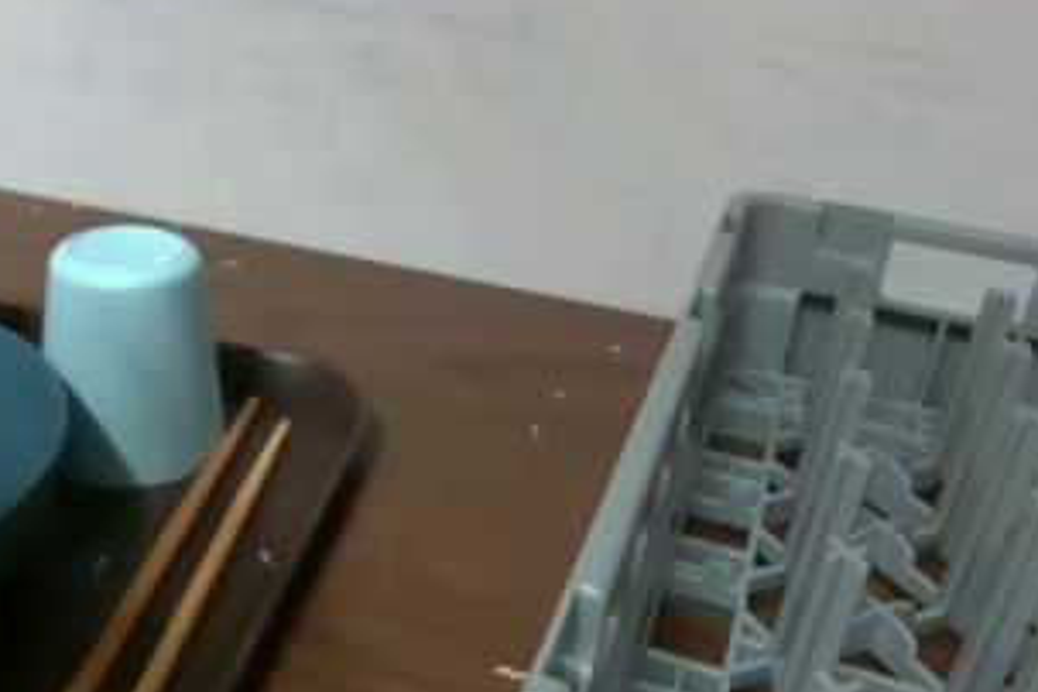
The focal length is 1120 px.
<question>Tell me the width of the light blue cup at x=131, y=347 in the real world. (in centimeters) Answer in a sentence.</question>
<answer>The breadth of the light blue cup at x=131, y=347 is about 6.1 cm.</answer>
